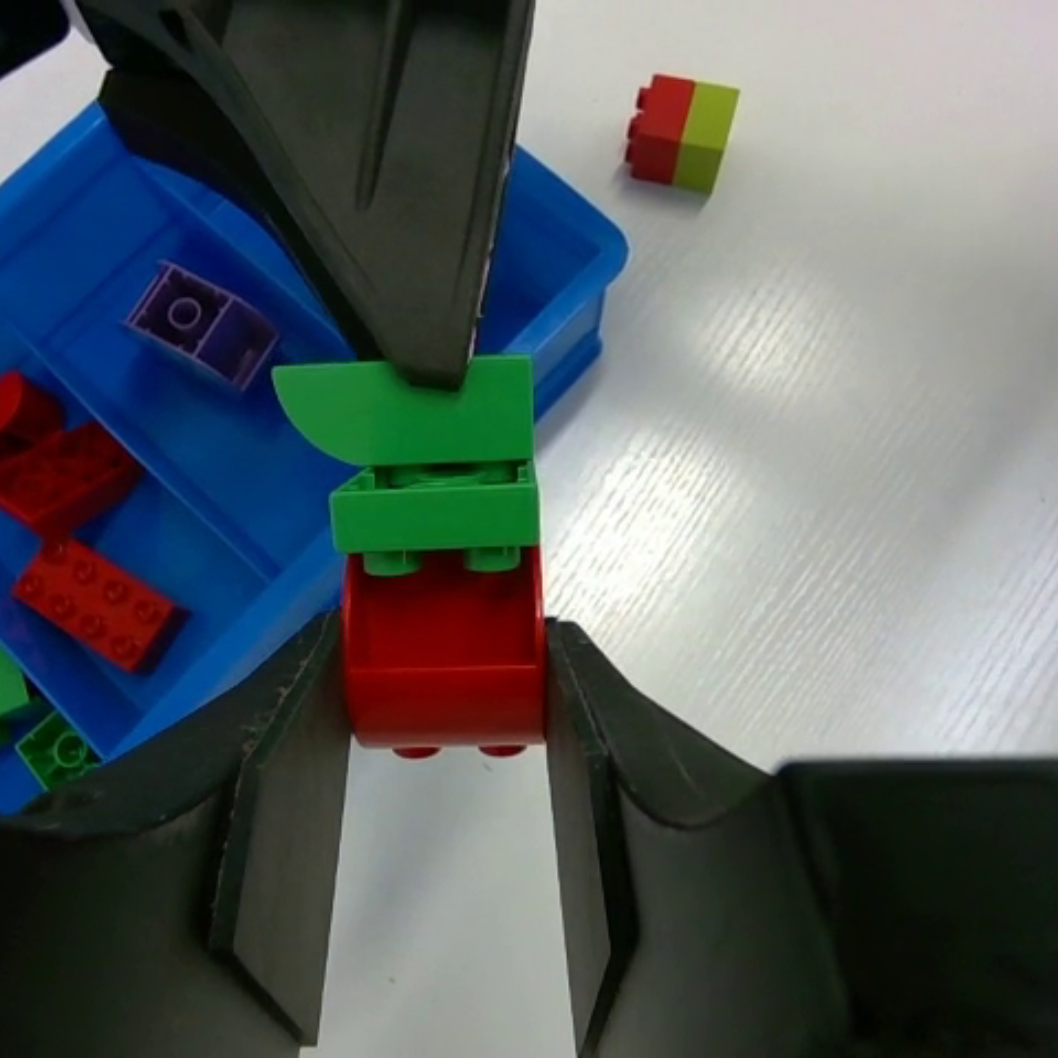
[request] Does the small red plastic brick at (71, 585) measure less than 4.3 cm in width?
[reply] yep
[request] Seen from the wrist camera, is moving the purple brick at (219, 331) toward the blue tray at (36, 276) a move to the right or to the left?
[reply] left
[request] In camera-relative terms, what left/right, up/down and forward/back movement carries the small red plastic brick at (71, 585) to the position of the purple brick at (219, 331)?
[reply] right: 6.2 cm, up: 10.2 cm and back: 0.4 cm
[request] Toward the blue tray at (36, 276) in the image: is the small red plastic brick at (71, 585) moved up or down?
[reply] up
